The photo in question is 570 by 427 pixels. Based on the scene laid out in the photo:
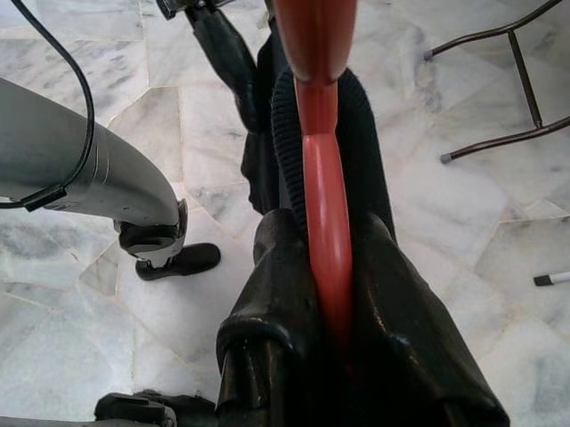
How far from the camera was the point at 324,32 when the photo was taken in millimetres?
60

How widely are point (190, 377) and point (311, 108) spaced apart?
785 millimetres

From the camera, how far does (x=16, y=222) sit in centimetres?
87.4

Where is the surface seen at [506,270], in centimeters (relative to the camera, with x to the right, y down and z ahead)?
(54.6, 15.8, 87.8)

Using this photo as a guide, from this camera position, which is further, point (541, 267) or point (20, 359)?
point (541, 267)

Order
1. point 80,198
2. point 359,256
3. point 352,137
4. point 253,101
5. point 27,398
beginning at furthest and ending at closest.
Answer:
point 27,398
point 80,198
point 253,101
point 352,137
point 359,256

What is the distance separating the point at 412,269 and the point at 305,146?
3.3cm

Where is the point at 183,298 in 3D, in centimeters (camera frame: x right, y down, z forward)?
(-22.7, 20.6, 80.6)

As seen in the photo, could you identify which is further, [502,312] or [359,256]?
[502,312]

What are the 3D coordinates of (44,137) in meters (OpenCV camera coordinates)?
(-0.182, -0.053, 0.273)

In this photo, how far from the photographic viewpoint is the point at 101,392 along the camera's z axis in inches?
28.39

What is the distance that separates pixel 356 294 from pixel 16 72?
1371 mm

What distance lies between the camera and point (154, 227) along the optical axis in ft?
1.56

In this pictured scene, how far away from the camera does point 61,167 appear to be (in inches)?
11.42

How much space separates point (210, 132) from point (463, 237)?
0.73m

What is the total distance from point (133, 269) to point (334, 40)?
868mm

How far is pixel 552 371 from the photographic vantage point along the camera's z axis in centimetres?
78.5

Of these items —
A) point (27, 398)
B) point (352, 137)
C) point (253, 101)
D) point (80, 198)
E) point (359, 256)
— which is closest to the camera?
point (359, 256)

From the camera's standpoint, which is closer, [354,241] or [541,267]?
[354,241]

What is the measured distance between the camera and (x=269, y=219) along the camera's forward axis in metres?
0.09

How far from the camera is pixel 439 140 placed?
3.371 ft

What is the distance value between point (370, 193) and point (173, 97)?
1.07m

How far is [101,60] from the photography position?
3.666ft
